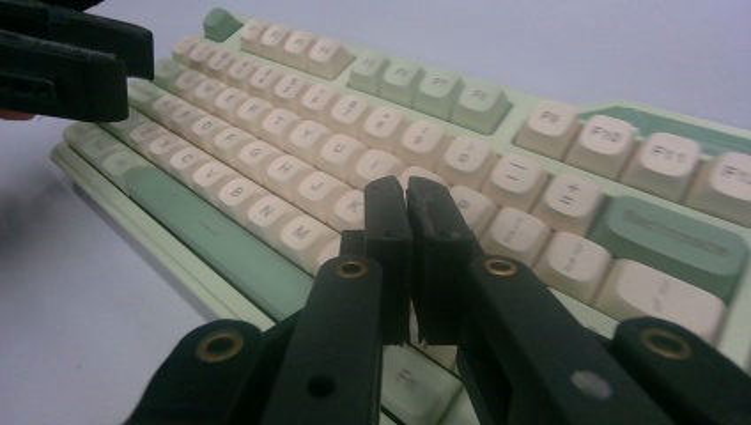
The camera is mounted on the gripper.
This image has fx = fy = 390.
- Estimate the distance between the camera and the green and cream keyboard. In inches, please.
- 6.5 inches or so.
